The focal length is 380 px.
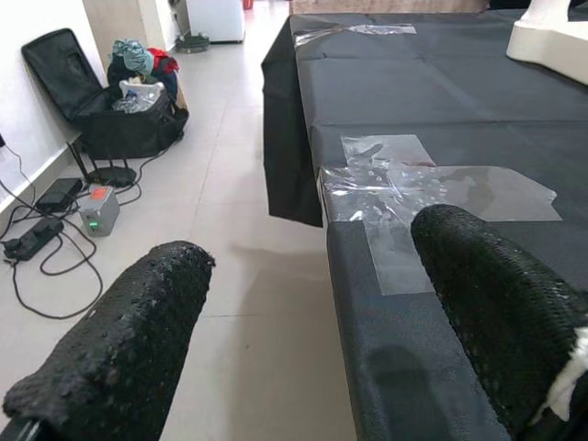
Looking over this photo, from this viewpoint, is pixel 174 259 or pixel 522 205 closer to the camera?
pixel 174 259

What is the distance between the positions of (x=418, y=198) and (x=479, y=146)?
0.303 feet

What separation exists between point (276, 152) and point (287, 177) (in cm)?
9.1

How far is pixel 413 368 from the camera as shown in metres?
0.131

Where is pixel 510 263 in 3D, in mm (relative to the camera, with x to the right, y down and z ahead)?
(40, 8, 70)

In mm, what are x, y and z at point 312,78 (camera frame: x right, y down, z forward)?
(19, -161, 426)

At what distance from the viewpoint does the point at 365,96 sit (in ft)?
1.206

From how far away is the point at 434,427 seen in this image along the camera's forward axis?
0.114 m

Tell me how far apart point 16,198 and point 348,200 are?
1645 millimetres

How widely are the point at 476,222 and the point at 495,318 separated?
0.082ft

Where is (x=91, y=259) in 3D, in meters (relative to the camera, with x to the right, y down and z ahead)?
(-0.689, 0.133, 1.266)

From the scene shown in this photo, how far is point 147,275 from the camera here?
77 millimetres

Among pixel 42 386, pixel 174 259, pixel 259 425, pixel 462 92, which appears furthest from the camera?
pixel 259 425

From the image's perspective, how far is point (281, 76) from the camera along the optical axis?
822 millimetres

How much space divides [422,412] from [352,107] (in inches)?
10.98

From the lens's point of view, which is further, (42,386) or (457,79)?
(457,79)

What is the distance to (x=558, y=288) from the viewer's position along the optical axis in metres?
0.063

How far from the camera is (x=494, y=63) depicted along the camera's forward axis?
1.462 feet

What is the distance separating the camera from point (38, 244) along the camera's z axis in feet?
4.291

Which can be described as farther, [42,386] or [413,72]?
[413,72]

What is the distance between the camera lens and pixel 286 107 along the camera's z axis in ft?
2.864

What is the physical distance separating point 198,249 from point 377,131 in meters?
0.234

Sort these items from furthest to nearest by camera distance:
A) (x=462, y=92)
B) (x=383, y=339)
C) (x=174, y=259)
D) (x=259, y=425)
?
(x=259, y=425) > (x=462, y=92) > (x=383, y=339) > (x=174, y=259)
